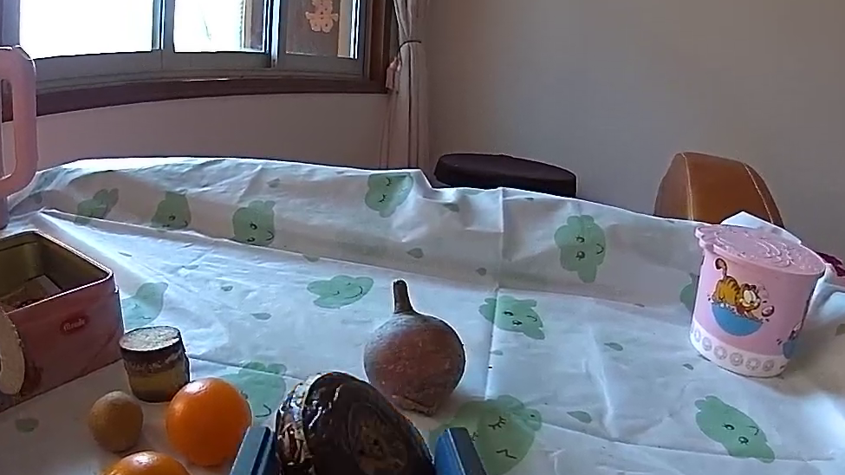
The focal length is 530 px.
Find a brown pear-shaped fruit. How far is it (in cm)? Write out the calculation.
Location: (416, 358)
Endpoints: (380, 325), (454, 388)
Span in the image = √((454 - 380)² + (388 - 325)²) = 97 px
Physical span ≈ 4.6 cm
Distance = focal length · physical span / span in the image = 530 · 4.6 / 97 = 25.1 cm
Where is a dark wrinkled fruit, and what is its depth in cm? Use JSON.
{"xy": [354, 464], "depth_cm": 10.8}
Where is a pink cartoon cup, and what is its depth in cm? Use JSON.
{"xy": [758, 280], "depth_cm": 26.8}
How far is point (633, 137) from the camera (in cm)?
208.4
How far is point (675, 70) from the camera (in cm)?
187.0
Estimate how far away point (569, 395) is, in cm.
26.7
